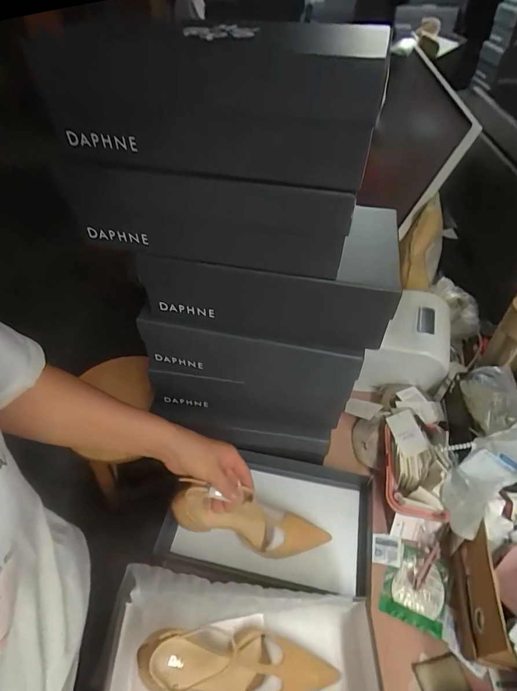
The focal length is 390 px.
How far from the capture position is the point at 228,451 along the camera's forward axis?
1.674 ft

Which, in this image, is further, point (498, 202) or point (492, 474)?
point (498, 202)

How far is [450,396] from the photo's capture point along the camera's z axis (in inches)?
26.92

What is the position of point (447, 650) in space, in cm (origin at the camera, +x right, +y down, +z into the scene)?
(24.3, 39.1, 49.3)

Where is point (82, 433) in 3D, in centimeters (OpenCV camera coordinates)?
(-20.4, 10.2, 44.6)

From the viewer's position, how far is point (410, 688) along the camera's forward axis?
0.467 metres

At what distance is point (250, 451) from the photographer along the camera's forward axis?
64.4 centimetres

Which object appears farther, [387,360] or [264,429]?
[387,360]

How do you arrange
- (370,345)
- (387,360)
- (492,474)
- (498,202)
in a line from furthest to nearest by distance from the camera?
1. (498,202)
2. (387,360)
3. (492,474)
4. (370,345)

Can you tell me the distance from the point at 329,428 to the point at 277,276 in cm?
27.9

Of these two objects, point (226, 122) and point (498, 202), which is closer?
point (226, 122)

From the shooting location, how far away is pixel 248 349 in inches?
19.84

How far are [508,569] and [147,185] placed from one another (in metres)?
0.615

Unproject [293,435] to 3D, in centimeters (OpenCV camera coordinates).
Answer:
(5.6, 14.3, 61.3)

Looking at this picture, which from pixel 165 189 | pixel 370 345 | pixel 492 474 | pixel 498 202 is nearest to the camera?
pixel 165 189

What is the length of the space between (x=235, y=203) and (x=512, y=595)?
1.836 ft

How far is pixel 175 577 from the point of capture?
0.471 metres

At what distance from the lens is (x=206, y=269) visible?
1.416 ft

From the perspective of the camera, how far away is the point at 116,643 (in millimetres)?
442

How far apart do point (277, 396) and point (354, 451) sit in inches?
8.57

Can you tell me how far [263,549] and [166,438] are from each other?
0.751 ft

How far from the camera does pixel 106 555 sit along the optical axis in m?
0.765

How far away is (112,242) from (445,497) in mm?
542
